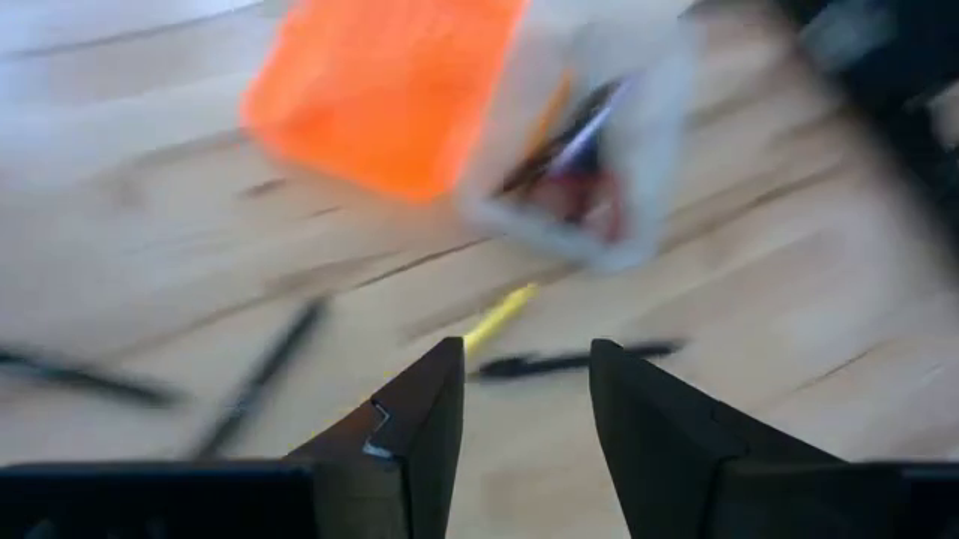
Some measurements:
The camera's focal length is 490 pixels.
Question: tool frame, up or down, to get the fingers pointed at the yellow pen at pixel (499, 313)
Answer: Down.

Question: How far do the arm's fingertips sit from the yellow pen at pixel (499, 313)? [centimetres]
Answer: 19.1 centimeters.

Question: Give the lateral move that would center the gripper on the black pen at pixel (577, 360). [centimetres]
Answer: 4.8 centimeters to the right.

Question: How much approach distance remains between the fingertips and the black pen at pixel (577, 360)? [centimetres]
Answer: 17.1 centimeters.

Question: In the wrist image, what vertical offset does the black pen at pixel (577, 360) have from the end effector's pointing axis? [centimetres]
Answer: 10.0 centimeters down.

